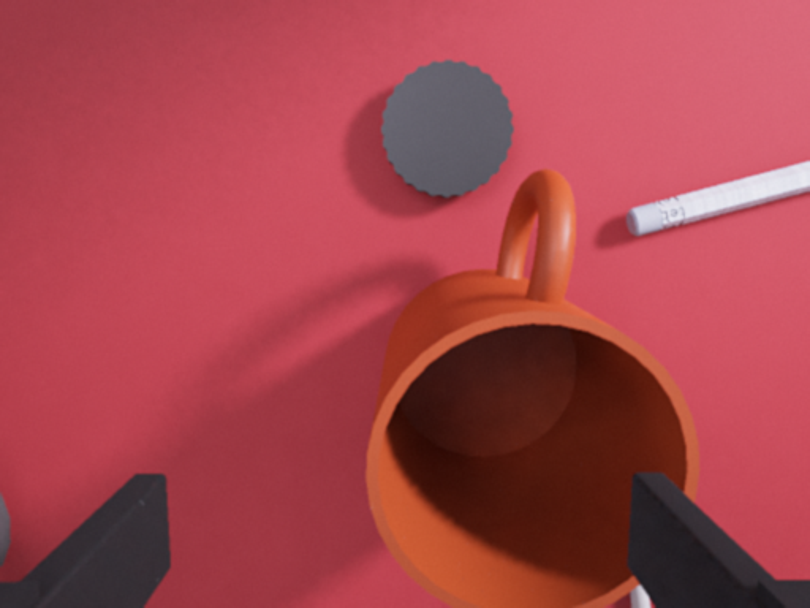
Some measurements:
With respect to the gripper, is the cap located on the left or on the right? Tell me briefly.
Right, I think.
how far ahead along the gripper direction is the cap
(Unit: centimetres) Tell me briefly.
12.1 centimetres from the fingertips.
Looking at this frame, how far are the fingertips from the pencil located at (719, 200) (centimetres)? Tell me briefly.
Something like 18.4 centimetres.
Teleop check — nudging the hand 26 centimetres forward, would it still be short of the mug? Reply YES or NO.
NO.
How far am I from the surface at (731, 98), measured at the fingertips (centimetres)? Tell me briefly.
About 21.1 centimetres straight-line.
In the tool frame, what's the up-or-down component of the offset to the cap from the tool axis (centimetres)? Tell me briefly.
9.2 centimetres up.
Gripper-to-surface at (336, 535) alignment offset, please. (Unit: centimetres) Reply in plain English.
Needs 2.9 centimetres left and 8.1 centimetres down to point at the surface at (336, 535).
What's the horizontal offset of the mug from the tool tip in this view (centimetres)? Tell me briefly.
Roughly 5.0 centimetres right.
